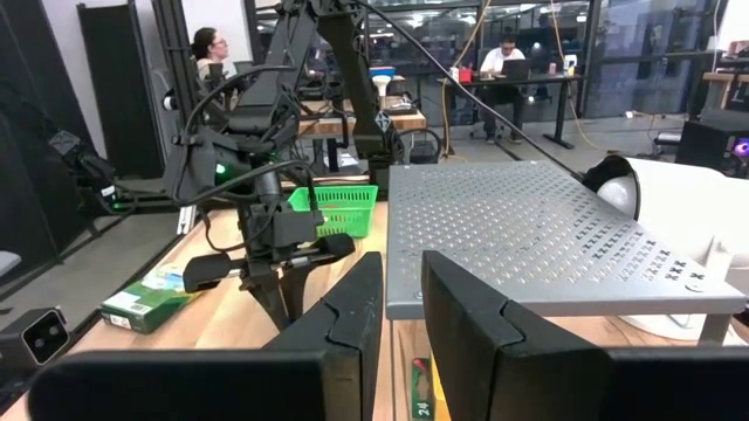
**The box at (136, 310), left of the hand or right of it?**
That's left.

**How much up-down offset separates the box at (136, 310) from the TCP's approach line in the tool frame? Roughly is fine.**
The box at (136, 310) is 8 in down.

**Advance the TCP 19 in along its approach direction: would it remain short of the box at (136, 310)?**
No.

